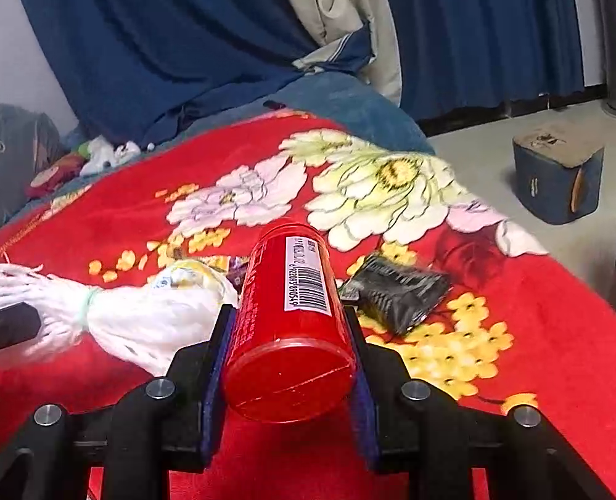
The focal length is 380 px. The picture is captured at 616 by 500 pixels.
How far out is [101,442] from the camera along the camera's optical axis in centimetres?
6.3

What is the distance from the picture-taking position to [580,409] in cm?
13.0

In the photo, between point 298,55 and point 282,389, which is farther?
point 298,55

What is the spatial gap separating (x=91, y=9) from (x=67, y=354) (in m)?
1.602

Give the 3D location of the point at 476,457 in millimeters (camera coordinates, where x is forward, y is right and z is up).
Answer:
(67, 37, -45)

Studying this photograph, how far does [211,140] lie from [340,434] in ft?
1.729

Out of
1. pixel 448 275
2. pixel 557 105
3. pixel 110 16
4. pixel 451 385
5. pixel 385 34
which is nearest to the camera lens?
pixel 451 385

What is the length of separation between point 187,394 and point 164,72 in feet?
5.299

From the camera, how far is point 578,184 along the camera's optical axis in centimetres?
92.6

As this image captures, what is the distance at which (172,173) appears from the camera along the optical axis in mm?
530

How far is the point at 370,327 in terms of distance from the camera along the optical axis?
219 mm

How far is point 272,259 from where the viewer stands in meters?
0.125

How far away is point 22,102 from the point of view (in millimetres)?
1403

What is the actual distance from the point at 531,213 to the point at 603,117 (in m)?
1.097

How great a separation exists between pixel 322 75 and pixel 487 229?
1.220 metres

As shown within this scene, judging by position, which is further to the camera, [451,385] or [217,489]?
[451,385]

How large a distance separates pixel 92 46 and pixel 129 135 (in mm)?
466

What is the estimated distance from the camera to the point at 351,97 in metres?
0.989

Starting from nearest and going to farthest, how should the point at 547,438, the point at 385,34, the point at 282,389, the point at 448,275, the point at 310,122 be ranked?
the point at 547,438 < the point at 282,389 < the point at 448,275 < the point at 310,122 < the point at 385,34

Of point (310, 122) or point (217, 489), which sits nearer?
point (217, 489)

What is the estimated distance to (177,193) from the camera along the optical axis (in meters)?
0.467

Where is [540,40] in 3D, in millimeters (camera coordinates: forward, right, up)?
(1462, 1227, 1049)

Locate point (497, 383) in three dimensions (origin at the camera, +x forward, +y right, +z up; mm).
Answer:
(160, 92, -66)
